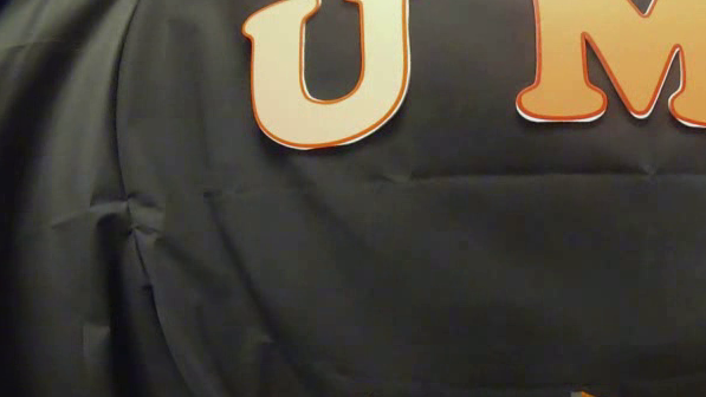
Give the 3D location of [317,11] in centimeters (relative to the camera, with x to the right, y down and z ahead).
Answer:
(-8.7, -36.0, 58.7)

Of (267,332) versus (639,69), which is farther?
(267,332)

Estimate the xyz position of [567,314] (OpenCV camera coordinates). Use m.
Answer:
(0.314, 0.198, 0.489)

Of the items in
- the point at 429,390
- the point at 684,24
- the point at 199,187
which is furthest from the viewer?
the point at 199,187

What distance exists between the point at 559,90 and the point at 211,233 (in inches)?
26.36

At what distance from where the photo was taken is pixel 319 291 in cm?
66.4

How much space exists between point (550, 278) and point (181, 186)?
694 mm

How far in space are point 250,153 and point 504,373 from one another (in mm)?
623

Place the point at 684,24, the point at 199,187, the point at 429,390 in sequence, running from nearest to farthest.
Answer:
the point at 684,24
the point at 429,390
the point at 199,187

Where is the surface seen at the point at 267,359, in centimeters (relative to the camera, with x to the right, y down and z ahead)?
(-20.5, 37.7, 75.8)

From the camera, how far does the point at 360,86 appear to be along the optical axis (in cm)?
57.4

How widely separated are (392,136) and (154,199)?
1.604 feet

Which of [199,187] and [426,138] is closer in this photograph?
[426,138]

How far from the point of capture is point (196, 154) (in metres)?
0.730

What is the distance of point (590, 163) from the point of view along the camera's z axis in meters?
0.454

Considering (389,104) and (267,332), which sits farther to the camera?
(267,332)

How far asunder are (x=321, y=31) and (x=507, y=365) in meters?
0.703

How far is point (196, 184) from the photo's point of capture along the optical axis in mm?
736

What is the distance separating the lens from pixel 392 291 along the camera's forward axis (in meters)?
0.604

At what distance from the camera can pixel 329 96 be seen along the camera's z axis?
0.599m

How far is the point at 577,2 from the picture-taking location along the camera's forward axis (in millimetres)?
424

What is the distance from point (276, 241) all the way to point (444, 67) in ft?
1.407

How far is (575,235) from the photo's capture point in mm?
474
